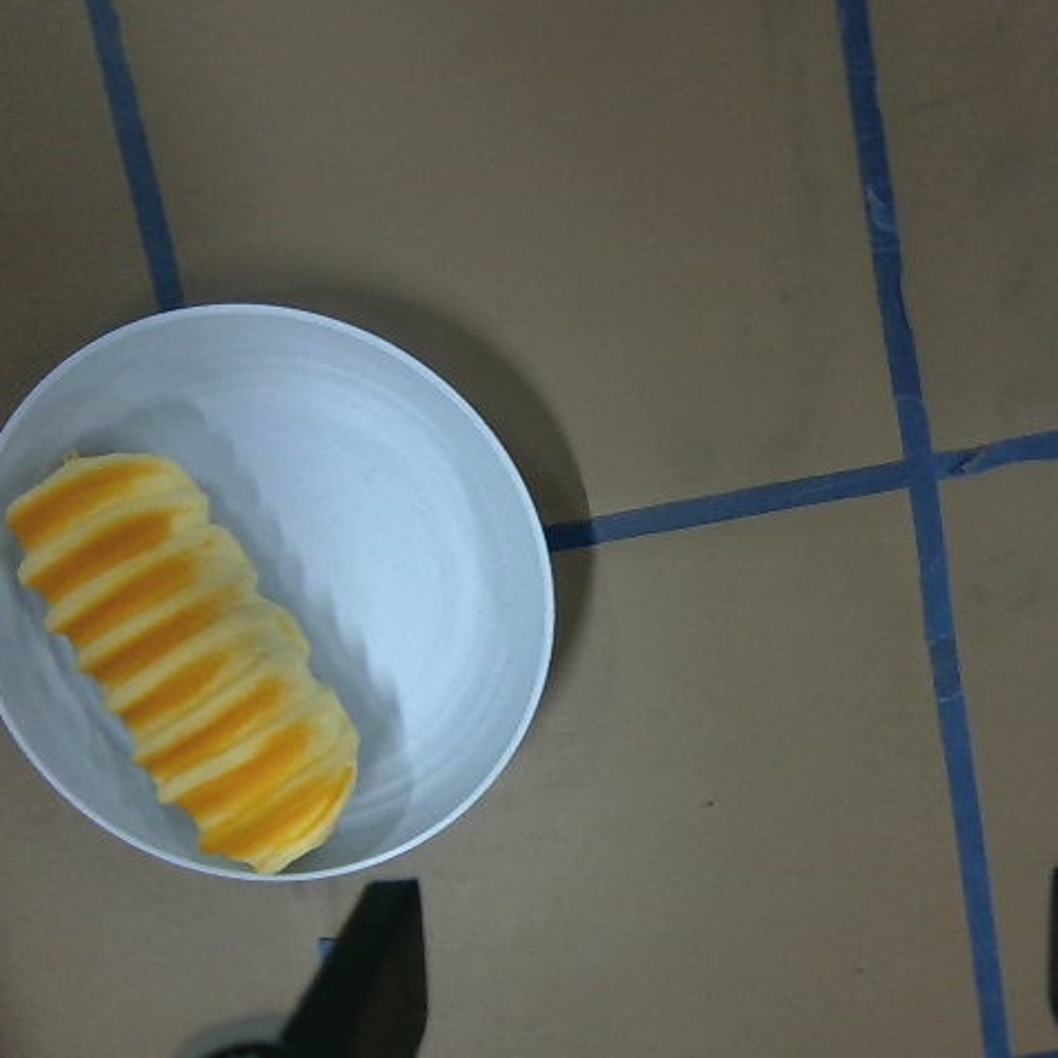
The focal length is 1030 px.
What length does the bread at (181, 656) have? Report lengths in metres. Approx. 0.150 metres.
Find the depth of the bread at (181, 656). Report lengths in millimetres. Approx. 334 millimetres.
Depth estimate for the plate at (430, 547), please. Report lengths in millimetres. Approx. 371 millimetres.
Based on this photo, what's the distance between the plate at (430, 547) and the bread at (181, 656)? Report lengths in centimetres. Approx. 8.8 centimetres.
